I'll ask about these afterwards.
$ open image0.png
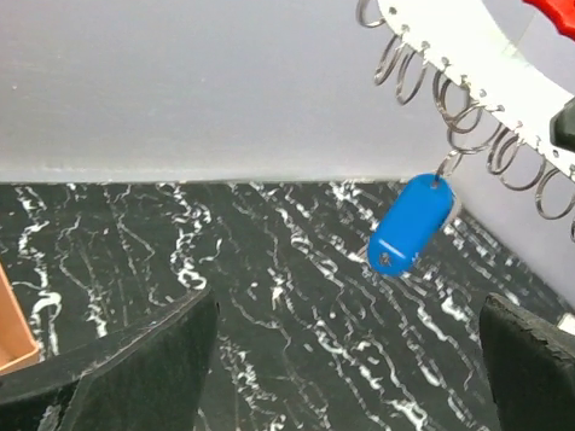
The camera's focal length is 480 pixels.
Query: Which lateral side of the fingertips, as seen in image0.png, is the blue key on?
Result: Right
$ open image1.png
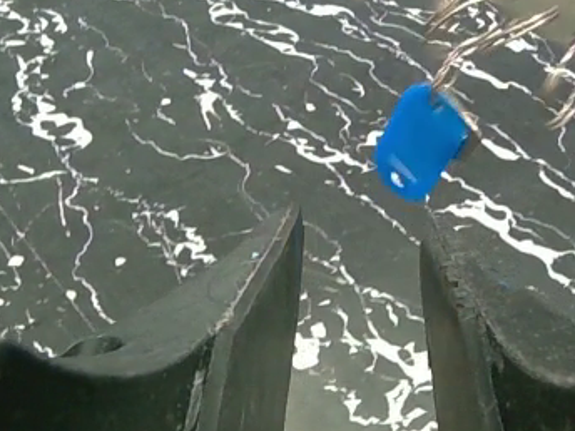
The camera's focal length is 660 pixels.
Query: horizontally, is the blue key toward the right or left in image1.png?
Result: Right
